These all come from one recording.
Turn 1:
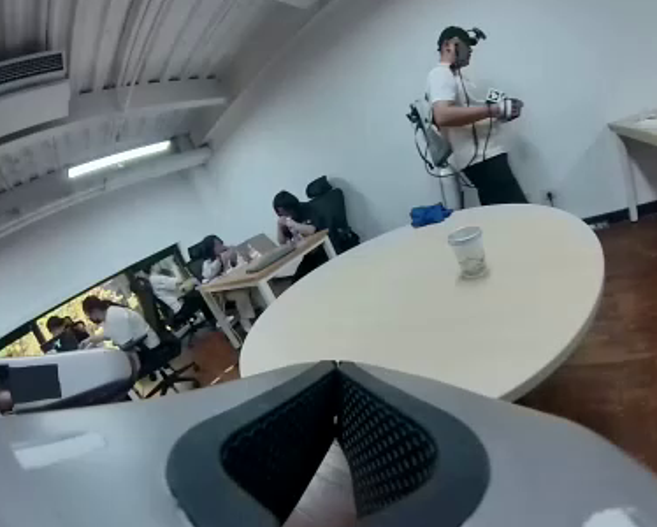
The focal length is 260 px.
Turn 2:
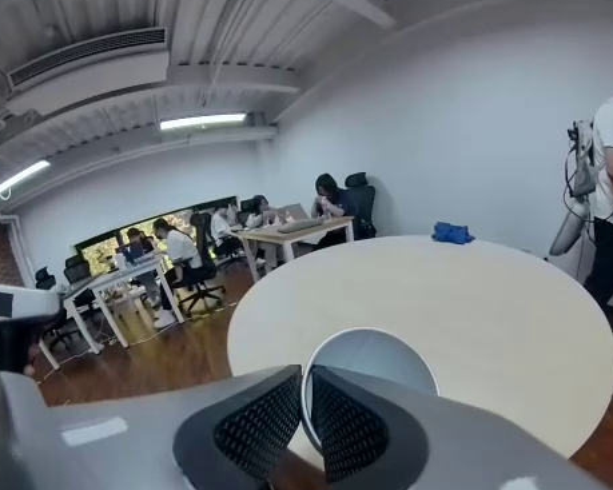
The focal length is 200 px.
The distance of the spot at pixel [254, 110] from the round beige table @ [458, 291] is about 410cm.
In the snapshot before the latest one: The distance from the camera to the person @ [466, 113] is 95cm.
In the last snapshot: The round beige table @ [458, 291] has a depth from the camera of 35cm.
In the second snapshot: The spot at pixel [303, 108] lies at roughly 267cm from the camera.
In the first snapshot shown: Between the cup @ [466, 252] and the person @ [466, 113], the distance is 88cm.
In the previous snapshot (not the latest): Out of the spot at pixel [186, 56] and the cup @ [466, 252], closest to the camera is the cup @ [466, 252].
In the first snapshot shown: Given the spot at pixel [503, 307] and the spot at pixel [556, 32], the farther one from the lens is the spot at pixel [556, 32].
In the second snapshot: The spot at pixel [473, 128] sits 118cm from the camera.
